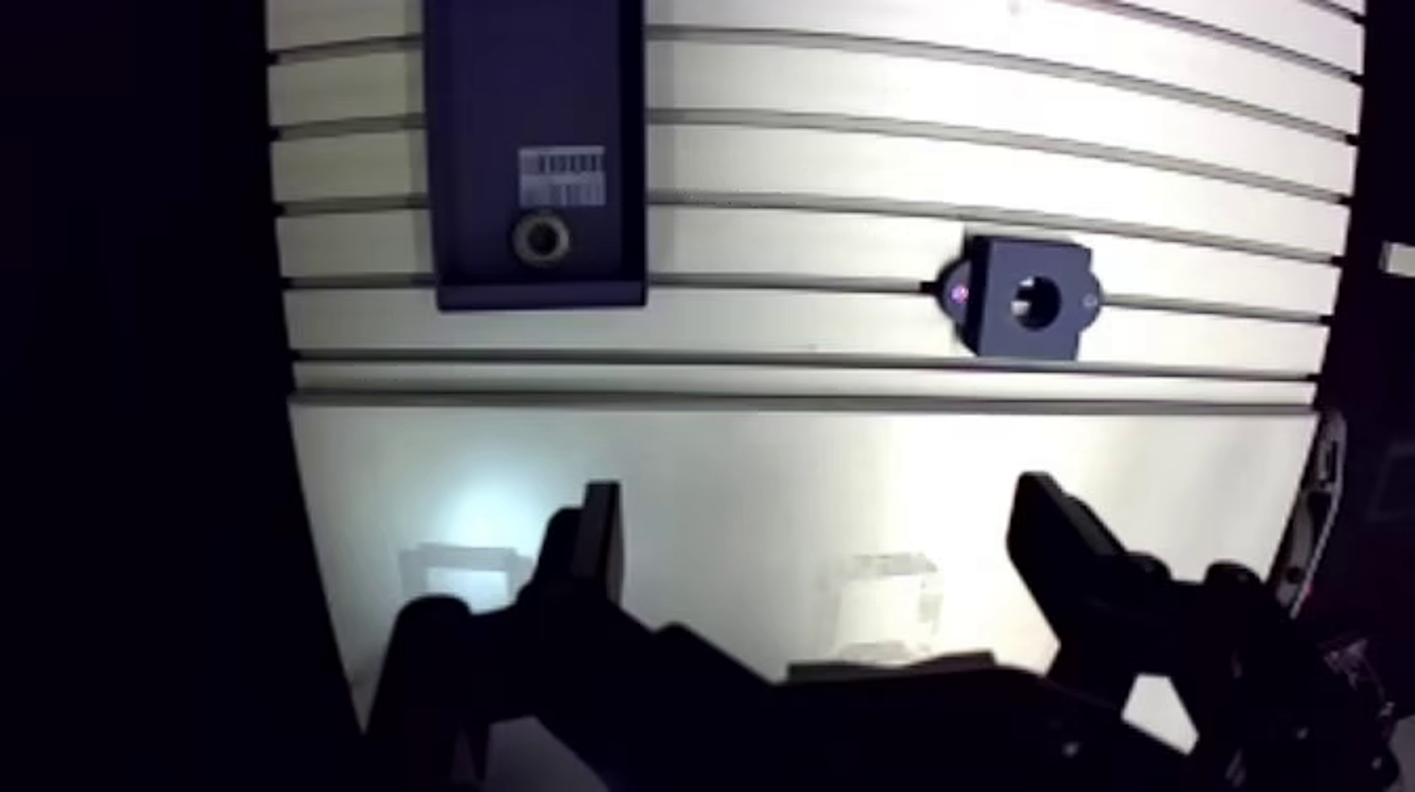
> How far is the housing from me, looking through this camera? A rough figure will do.
47 centimetres
> Tell me how long the barcode label is, end to end. A rough figure will do.
5 centimetres
> What's the length of the vector from the dark tray located at (x=529, y=76) to the barcode label located at (x=561, y=175)? A rough figure will do.
6 centimetres
> Does the barcode label surpass 6 centimetres in width? (Y/N)
N
